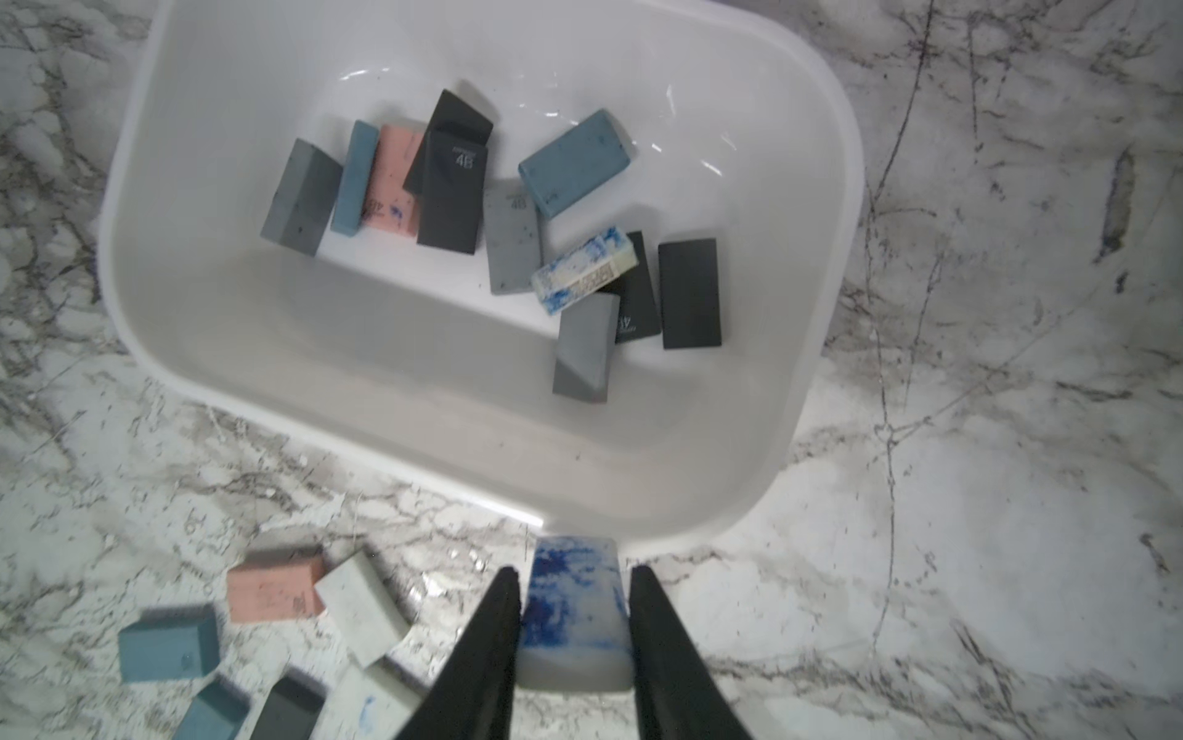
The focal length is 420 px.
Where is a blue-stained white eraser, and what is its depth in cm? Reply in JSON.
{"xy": [573, 643], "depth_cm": 7.2}
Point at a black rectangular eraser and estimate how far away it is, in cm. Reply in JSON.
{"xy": [687, 260], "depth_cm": 18.3}
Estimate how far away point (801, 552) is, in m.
0.19
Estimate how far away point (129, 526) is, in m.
0.22
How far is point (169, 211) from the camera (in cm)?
16.1
